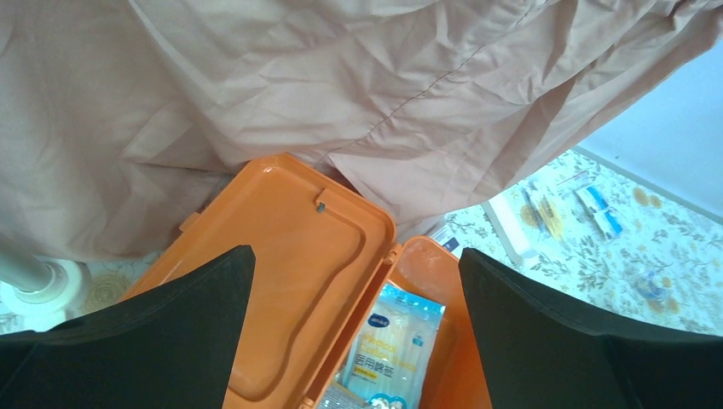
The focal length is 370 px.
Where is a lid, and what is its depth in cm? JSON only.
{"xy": [317, 233], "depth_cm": 34.8}
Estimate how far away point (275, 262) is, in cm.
32.9
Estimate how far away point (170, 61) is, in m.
0.193
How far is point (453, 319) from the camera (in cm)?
44.2
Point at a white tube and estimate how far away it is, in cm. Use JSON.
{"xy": [26, 273], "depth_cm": 27.3}
